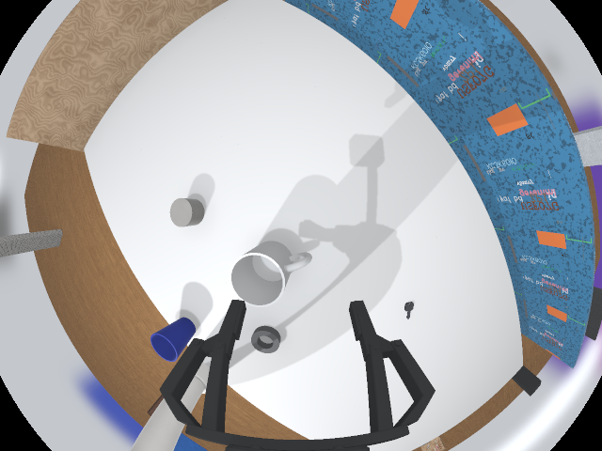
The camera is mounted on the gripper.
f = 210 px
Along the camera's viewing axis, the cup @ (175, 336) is 308 millimetres out.
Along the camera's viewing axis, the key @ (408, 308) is 348 millimetres out.
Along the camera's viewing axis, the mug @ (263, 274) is 360 millimetres out.
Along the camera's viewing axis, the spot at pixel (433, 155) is 328 millimetres out.
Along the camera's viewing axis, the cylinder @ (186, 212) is 320 millimetres out.
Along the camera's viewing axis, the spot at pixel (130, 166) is 369 millimetres out.
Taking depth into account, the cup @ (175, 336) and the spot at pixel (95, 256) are 2117 millimetres apart.
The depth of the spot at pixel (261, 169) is 351 millimetres.
